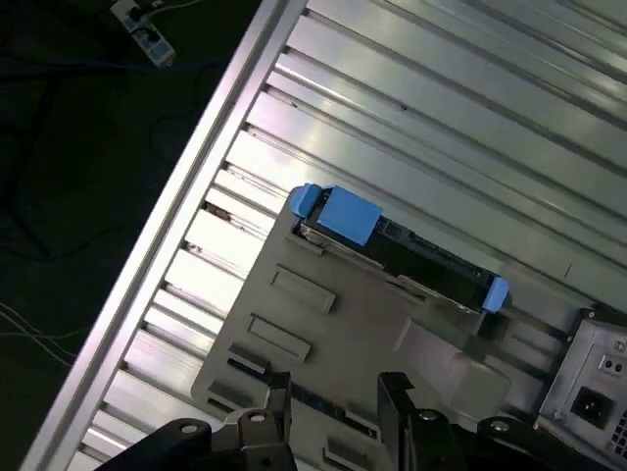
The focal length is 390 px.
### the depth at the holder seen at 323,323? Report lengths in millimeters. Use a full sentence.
The holder seen at 323,323 has a depth from the camera of 333 millimeters.

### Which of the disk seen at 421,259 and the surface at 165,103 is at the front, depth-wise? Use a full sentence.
Of the surface at 165,103 and the disk seen at 421,259, the one nearer the lens is the disk seen at 421,259.

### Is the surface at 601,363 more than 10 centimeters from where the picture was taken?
yes

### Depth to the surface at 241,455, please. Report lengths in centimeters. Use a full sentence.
The z-distance from the camera to the surface at 241,455 is 10 centimeters.

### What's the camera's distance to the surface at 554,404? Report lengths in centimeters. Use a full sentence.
The surface at 554,404 is at a depth of 33 centimeters.

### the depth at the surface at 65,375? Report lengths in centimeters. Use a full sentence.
In this image, the depth of the surface at 65,375 is roughly 117 centimeters.

